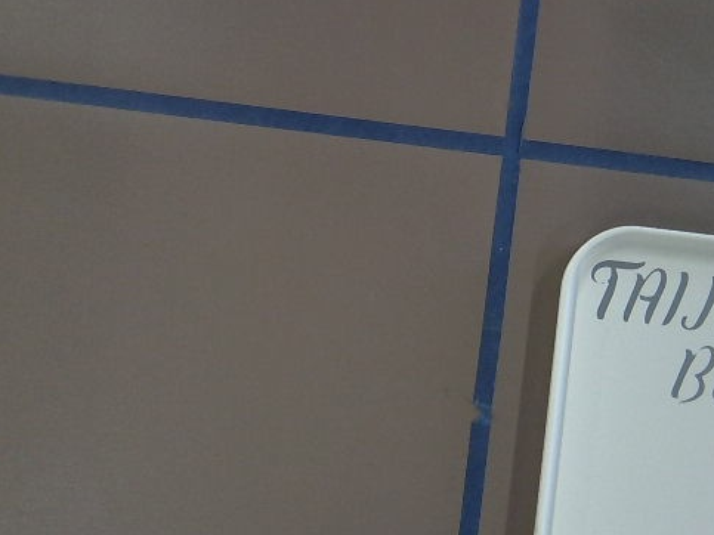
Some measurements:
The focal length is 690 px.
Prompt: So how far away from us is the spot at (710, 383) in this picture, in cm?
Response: Relative to the camera, the spot at (710, 383) sits at a depth of 34.8 cm.

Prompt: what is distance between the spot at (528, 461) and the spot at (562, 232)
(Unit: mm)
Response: The distance from the spot at (528, 461) to the spot at (562, 232) is 118 mm.

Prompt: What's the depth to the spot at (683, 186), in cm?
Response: The spot at (683, 186) has a depth from the camera of 34.9 cm.

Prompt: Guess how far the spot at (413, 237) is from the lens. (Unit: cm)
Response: The depth of the spot at (413, 237) is 34.9 cm.

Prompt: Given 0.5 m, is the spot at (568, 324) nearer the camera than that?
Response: Yes

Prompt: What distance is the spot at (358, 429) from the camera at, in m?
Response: The spot at (358, 429) sits 0.350 m from the camera.

